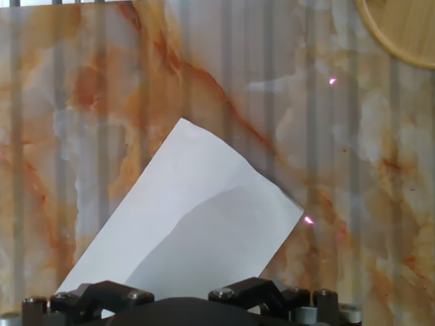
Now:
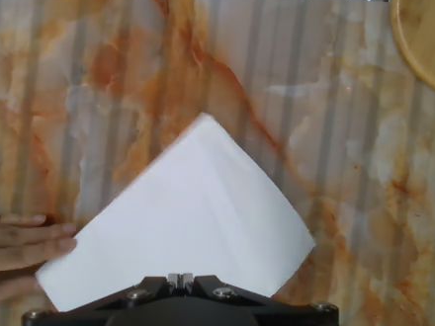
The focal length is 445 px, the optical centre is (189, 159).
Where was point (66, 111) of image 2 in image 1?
[55, 136]
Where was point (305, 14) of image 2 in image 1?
[273, 10]
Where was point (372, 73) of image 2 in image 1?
[346, 58]
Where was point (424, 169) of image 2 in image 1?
[412, 143]
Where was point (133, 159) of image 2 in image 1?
[127, 173]
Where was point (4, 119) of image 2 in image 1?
out of view
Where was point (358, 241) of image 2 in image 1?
[358, 223]
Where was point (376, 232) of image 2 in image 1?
[374, 212]
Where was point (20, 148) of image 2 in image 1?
[15, 178]
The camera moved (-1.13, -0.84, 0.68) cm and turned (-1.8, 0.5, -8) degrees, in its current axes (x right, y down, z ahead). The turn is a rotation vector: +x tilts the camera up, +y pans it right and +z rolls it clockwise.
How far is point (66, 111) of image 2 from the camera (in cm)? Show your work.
In image 1: (55, 136)
Lens distortion: small
Without the rotation = (55, 136) rotated by (1.8, -0.5, 8) degrees = (56, 103)
Shift in x = 56 − 66 = -10 px
Pixels from centre = 56 − 189 = -133 px
Depth = (focal length × move right − pixels from centre × move ahead) ÷ shift = (445 × (-1.13) − (-133) × 0.68) ÷ (-10) = (-502.85 − (-90.44)) ÷ (-10) = -412.41 ÷ (-10) = 41.2 cm
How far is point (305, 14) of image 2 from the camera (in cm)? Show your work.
In image 1: (273, 10)
Lens distortion: small
Without the rotation = (273, 10) rotated by (1.8, -0.5, 8) degrees = (291, 8)
Shift in x = 291 − 305 = -14 px
Pixels from centre = 291 − 189 = 102 px
Depth = (focal length × move right − pixels from centre × move ahead) ÷ shift = (445 × (-1.13) − 102 × 0.68) ÷ (-14) = (-502.85 − 69.36) ÷ (-14) = -572.21 ÷ (-14) = 40.9 cm
